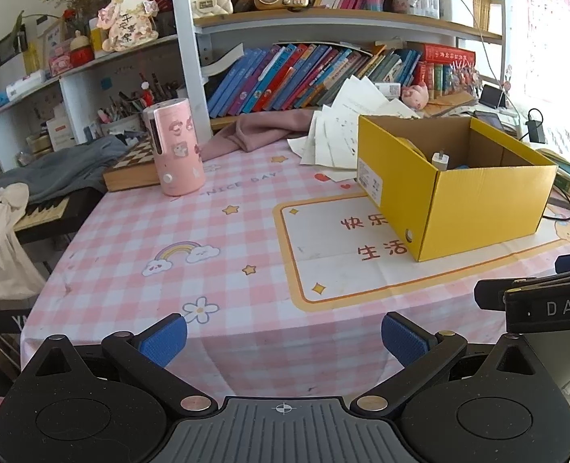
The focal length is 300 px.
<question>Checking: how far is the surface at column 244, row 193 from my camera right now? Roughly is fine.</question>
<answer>Maybe 50 cm.</answer>
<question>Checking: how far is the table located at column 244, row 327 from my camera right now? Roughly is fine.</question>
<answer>Maybe 28 cm.</answer>
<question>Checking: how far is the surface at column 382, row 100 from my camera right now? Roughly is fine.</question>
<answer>Maybe 73 cm.</answer>
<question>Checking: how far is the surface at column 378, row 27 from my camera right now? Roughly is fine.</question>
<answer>Maybe 80 cm.</answer>
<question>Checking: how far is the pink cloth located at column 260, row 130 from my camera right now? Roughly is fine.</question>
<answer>Maybe 69 cm.</answer>
